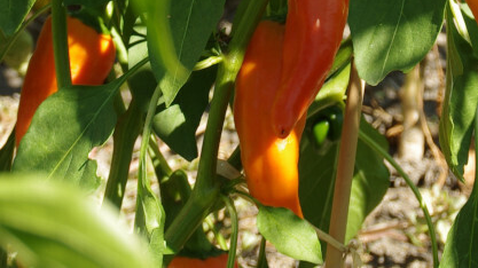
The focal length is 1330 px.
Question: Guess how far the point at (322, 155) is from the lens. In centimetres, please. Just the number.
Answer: 94.0

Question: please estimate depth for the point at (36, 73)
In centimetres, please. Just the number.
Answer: 87.7

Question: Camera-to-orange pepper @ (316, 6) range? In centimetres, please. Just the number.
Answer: 73.8

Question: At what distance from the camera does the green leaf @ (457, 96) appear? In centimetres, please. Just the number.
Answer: 76.5

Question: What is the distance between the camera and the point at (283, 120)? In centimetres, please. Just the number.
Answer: 74.0

